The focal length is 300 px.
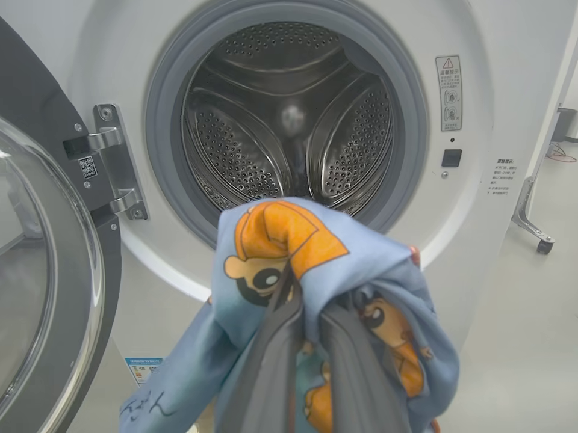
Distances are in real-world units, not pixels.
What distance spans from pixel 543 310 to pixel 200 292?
879 millimetres

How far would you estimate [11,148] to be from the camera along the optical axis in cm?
22.5

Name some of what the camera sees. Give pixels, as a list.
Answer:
- steel drum [287, 113]
- garment [292, 240]

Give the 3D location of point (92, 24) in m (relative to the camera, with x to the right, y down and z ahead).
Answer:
(-0.194, -0.189, 0.291)

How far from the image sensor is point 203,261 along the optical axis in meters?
0.439

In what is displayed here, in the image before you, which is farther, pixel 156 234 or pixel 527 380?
pixel 527 380

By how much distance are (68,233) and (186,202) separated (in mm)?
149

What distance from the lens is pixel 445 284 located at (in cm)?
43.0

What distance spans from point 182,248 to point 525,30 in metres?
0.481

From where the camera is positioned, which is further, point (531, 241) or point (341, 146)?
point (531, 241)

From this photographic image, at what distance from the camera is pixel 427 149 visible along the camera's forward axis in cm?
35.9

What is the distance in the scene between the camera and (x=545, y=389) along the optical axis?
566 millimetres

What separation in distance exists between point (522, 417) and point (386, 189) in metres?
0.520

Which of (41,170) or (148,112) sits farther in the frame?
(148,112)

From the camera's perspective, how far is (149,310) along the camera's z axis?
45.2 cm

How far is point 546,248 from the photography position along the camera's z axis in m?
0.993

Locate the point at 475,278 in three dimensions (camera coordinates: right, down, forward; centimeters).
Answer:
(27.5, 9.2, 42.8)

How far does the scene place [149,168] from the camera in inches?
14.83
